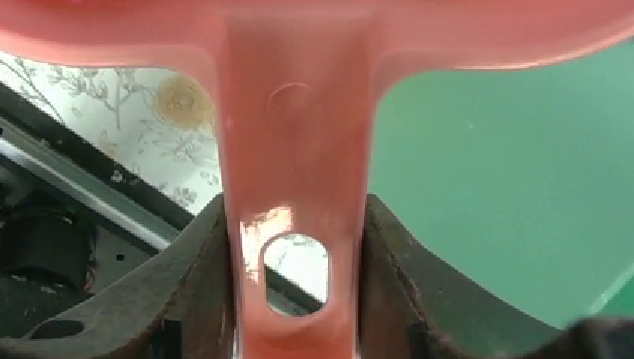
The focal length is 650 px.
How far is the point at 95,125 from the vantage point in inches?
16.43

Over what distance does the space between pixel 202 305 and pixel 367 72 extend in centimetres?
4.6

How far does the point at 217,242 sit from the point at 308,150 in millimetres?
22

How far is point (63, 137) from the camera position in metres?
0.426

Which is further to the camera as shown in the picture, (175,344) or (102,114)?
(102,114)

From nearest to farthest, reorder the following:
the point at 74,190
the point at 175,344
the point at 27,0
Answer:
the point at 175,344 < the point at 27,0 < the point at 74,190

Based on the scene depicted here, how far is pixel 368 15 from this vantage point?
0.341 feet

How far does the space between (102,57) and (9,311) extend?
10.57 inches

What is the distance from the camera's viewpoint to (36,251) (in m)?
0.390

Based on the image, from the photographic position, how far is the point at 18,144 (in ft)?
1.370

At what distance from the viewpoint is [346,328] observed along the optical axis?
13.3 cm

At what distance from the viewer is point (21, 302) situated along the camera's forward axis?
1.094 feet

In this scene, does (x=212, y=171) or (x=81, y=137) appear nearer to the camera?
(x=81, y=137)

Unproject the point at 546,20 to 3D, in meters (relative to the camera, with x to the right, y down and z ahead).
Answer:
(0.037, -0.026, 0.104)

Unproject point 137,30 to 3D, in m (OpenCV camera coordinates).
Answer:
(-0.029, -0.024, 0.103)

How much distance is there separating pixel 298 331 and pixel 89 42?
6.9 centimetres

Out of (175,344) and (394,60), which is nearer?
(175,344)

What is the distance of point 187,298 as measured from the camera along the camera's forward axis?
0.280 feet

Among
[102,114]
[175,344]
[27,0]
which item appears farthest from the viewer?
[102,114]

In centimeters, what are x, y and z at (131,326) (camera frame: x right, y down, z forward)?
(-2.1, 1.6, 7.3)

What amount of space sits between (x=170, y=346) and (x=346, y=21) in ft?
0.198

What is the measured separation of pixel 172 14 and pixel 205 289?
4.6cm

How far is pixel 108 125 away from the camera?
419 mm
